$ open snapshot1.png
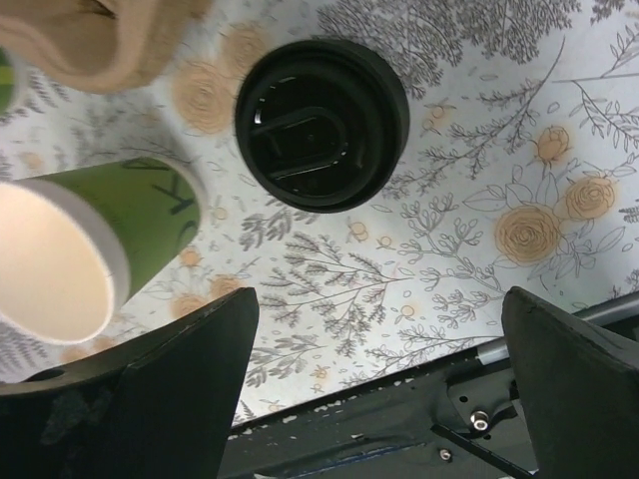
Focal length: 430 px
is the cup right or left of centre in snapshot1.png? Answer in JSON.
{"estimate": "left"}
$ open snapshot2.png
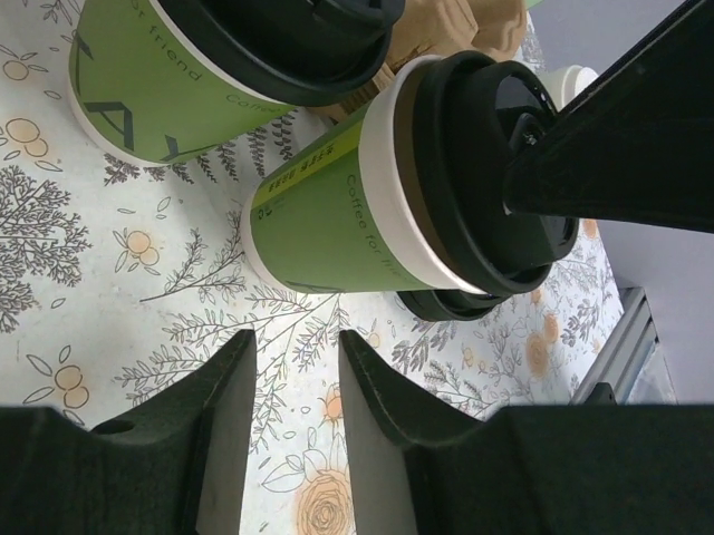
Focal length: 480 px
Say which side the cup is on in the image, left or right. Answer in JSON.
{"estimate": "left"}
